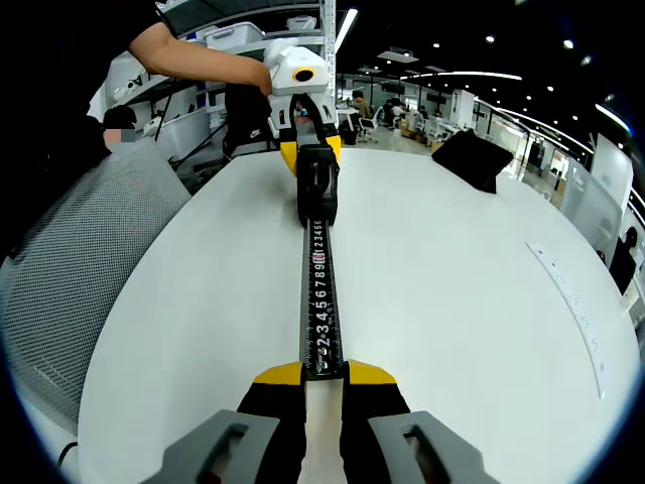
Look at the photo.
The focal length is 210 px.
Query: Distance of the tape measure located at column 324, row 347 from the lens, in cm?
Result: 12.3
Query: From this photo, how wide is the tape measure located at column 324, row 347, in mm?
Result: 24
